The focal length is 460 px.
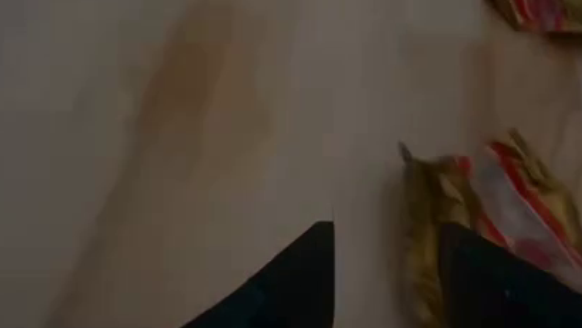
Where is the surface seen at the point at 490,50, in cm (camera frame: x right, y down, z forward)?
(9.9, -5.6, 21.8)

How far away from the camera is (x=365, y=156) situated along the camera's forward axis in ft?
0.583

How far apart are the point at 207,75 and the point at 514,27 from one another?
158 millimetres

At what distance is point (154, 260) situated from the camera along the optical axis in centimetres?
15.0

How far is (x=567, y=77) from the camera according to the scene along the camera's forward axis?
0.215m

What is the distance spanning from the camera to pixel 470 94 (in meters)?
0.201

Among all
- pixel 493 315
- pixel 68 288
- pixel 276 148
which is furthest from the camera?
pixel 276 148

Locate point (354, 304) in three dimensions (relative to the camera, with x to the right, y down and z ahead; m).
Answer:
(0.021, 0.046, 0.149)

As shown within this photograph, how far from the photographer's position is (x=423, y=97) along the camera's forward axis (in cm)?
19.6

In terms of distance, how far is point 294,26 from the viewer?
0.681 feet

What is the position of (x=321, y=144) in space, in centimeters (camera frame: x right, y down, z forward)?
(1.2, -0.8, 17.8)

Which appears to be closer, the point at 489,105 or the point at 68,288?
the point at 68,288

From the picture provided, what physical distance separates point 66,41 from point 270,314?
6.44 inches

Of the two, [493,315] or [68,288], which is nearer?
[493,315]

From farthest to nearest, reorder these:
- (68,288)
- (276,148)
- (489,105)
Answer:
(489,105) → (276,148) → (68,288)

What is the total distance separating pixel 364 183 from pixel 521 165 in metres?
0.062

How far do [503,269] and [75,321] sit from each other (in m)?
0.119

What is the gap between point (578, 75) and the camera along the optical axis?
0.217m

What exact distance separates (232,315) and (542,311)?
43 millimetres

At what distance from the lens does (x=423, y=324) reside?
14.5cm

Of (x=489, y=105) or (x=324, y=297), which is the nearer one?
(x=324, y=297)

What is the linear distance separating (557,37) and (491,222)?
0.135 metres

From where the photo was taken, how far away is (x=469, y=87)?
203 millimetres
